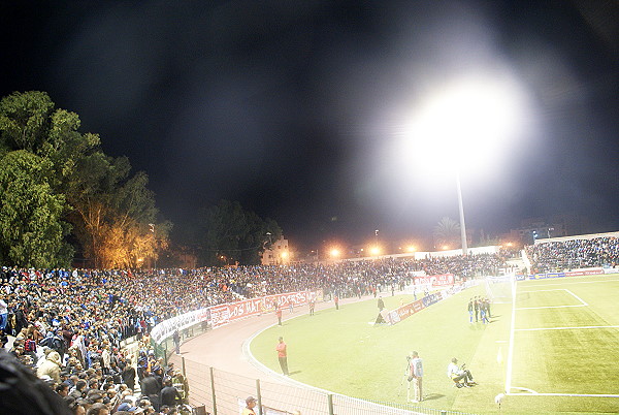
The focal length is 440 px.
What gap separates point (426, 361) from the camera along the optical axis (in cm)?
2014

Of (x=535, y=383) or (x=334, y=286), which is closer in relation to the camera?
(x=535, y=383)

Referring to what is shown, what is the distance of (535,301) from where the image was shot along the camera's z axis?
35.8m

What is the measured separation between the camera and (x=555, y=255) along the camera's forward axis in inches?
2511

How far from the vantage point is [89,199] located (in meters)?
46.0

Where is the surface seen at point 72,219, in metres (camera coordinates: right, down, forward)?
(-25.57, 1.28, 47.06)

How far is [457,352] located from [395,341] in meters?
5.02

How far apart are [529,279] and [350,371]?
47872 mm

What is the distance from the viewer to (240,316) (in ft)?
135

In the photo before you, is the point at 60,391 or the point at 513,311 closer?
the point at 60,391

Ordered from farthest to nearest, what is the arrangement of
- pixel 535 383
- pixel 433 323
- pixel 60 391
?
1. pixel 433 323
2. pixel 535 383
3. pixel 60 391

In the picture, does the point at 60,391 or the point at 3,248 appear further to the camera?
the point at 3,248

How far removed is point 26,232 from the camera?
104 ft

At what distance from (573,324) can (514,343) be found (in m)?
5.83

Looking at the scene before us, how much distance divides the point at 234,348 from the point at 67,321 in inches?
441

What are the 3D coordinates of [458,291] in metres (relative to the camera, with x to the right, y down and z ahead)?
(17.20, 9.70, 50.28)

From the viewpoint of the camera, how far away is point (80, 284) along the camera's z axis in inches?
1066

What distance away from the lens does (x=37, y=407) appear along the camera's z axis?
1210 millimetres

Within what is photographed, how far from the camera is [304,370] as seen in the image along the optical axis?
20797 millimetres

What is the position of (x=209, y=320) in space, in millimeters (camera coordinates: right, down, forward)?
(-8254, 9366, 36125)

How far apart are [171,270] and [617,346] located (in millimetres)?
38286

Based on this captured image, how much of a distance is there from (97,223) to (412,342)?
1430 inches

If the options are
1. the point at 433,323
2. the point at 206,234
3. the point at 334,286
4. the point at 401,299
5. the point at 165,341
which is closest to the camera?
the point at 165,341
